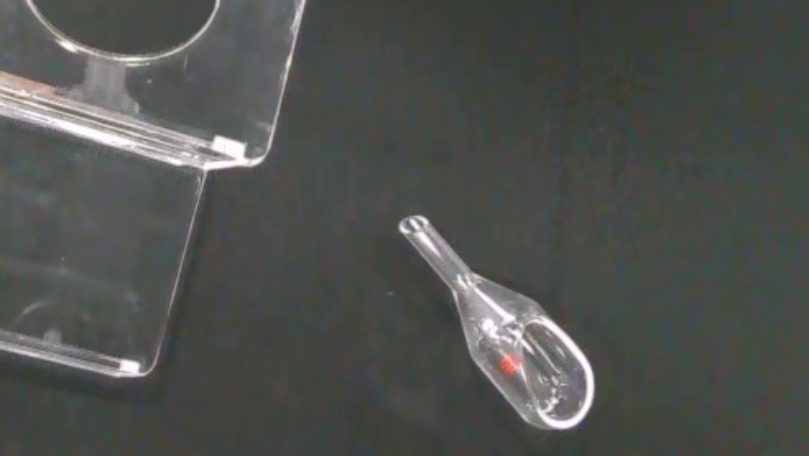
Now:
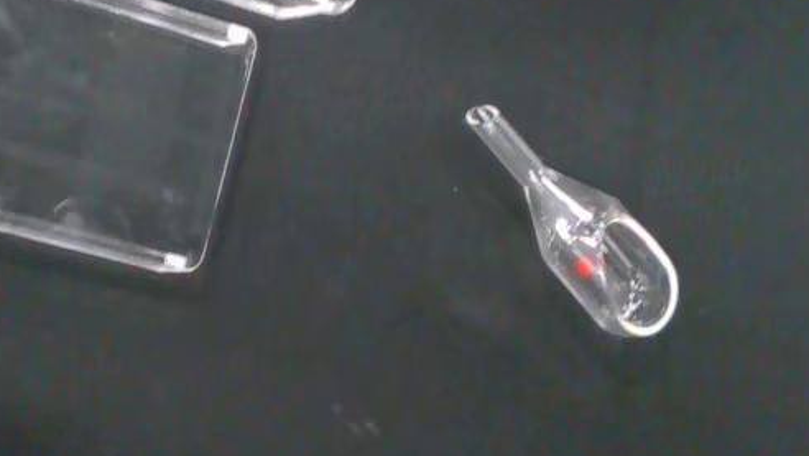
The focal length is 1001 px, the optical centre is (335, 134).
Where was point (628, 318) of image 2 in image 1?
[550, 412]
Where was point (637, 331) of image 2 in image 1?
[557, 424]
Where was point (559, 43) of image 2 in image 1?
[484, 157]
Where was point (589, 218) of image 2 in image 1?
[511, 319]
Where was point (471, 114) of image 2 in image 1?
[403, 224]
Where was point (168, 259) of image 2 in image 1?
[123, 365]
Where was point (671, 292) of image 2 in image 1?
[588, 387]
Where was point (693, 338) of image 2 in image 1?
[610, 428]
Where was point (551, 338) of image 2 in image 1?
[479, 431]
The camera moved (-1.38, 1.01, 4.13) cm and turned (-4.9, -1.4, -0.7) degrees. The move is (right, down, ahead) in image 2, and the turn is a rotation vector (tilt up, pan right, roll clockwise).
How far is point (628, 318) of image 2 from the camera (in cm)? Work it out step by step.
Same point in image 1: (550, 412)
Lens distortion: small
Corrected for the turn = (550, 412) rotated by (4.9, 1.4, 0.7) degrees = (568, 326)
Disparity in x = 568 - 628 = -60 px
Pixels from centre = 568 - 335 = 233 px
Depth = (focal length * move right - pixels from centre * move ahead) / disparity = (1001 * (-1.38) - 233 * 4.13) / (-60) = (-1381.38 - 962.29) / (-60) = -2343.67 / (-60) = 39.1 cm
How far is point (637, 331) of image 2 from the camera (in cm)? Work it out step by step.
Same point in image 1: (557, 424)
Lens distortion: small
Corrected for the turn = (557, 424) rotated by (4.9, 1.4, 0.7) degrees = (575, 337)
Disparity in x = 575 - 637 = -62 px
Pixels from centre = 575 - 335 = 240 px
Depth = (focal length * move right - pixels from centre * move ahead) / disparity = (1001 * (-1.38) - 240 * 4.13) / (-62) = (-1381.38 - 991.2) / (-62) = -2372.58 / (-62) = 38.3 cm
